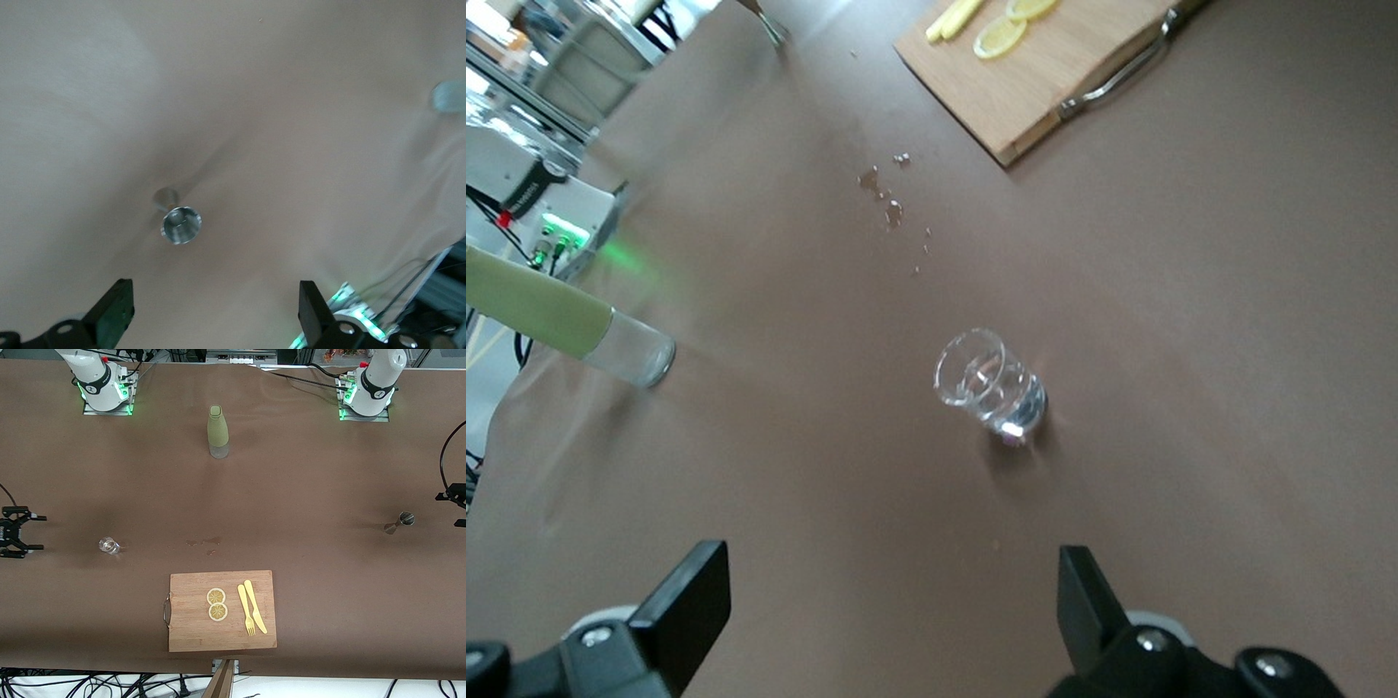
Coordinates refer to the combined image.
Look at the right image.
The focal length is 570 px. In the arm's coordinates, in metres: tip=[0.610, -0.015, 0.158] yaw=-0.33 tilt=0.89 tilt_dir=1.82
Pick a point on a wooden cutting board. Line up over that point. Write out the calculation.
Wooden cutting board: pixel (1079, 60)
Spot straight below the gripper: (1103, 623)
Gap right in the image ≈ 0.068 m, after correcting for the viewing angle (in raw pixels, the point is left of the landing spot)
Gap up in the image ≈ 0.418 m
Image right, in the arm's axes = (cos(yaw), sin(yaw)) = (cos(-0.33), sin(-0.33)) = (0.946, -0.324)
Image up, in the arm's axes = (-sin(yaw), cos(yaw)) = (0.324, 0.946)
Move = gap right × image right + gap up × image up = 0.068 × (0.946, -0.324) + 0.418 × (0.324, 0.946) = (0.200, 0.373) m
Target = tip + move = (0.610, -0.015) + (0.200, 0.373) = (0.810, 0.358) m
Distance to move = √(0.200² + 0.373²) = 0.423 m
Already lined up (within 0.02 m)? 0.423 ≥ 0.02, so no
